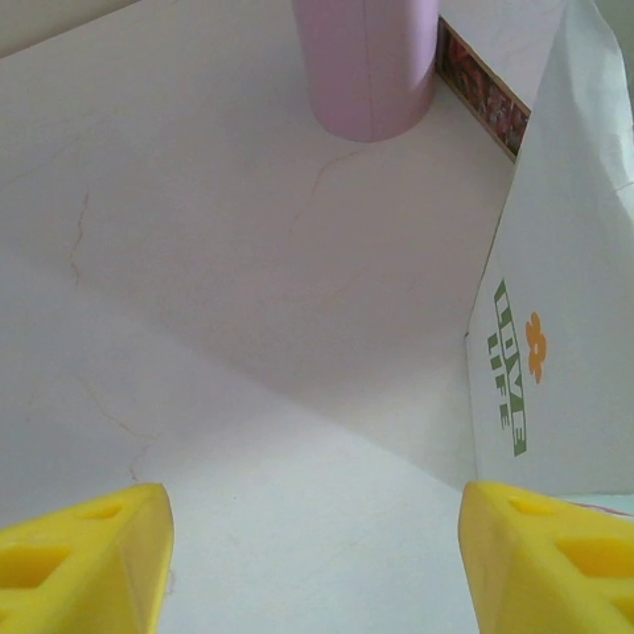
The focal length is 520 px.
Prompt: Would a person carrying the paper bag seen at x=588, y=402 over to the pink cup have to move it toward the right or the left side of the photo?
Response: left

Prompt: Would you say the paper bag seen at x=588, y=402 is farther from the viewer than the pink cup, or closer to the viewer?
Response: closer

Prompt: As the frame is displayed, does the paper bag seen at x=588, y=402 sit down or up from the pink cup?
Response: down

